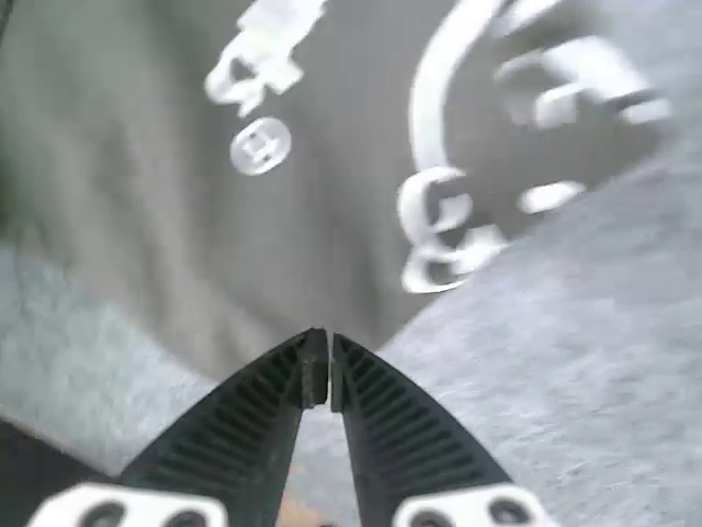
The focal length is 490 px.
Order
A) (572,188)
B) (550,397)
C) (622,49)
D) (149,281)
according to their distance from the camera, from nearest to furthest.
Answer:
(622,49) < (572,188) < (149,281) < (550,397)

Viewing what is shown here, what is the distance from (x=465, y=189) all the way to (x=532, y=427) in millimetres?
117

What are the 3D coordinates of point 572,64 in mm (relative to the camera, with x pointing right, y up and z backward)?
(58, 55, -137)

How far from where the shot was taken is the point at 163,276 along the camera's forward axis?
180 millimetres

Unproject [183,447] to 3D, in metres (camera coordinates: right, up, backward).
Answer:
(-0.031, -0.032, -0.087)

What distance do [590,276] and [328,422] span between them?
12.2cm

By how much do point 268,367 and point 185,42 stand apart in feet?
0.301

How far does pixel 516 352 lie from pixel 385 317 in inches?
2.11

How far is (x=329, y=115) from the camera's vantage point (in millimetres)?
147

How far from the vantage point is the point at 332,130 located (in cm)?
14.9

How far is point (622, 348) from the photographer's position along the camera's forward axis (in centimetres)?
19.1

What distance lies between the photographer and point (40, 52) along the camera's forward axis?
139 millimetres

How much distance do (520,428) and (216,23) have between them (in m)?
0.191

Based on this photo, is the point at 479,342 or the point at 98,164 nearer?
the point at 98,164

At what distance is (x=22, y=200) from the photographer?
0.165 m

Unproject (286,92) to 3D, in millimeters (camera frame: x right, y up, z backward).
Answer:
(-22, 50, -144)

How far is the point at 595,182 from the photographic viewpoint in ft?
0.511

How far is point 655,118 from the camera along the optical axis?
5.68 inches

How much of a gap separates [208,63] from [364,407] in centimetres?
10.4

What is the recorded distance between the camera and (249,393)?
4.12 inches

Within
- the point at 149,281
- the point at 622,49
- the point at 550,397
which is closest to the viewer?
the point at 622,49

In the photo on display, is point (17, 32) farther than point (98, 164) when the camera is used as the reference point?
No

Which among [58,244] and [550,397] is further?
[550,397]
